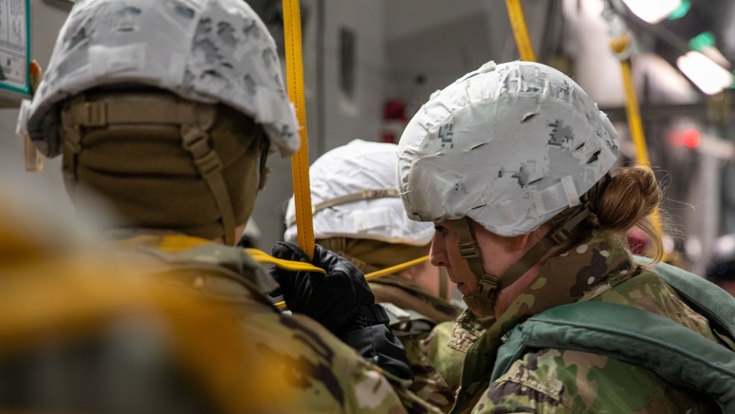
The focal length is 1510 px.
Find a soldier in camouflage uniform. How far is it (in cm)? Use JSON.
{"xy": [382, 250], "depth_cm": 233.0}
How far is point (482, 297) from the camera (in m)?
1.83
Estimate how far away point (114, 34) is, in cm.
136.7
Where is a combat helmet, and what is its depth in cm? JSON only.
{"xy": [505, 159], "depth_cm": 175.5}
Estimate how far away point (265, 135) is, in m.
1.45
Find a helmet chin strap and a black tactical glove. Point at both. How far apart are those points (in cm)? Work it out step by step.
Helmet chin strap: pixel (520, 266), depth ≈ 179.3 cm
Black tactical glove: pixel (340, 305), depth ≈ 172.2 cm
Offset in the image plane ≈ 21.2 cm
Depth offset = 179.3 - 172.2 = 7.1 cm
Distance = √(offset in the image plane² + depth offset²) = √(21.2² + 7.1²) = 22.4 cm
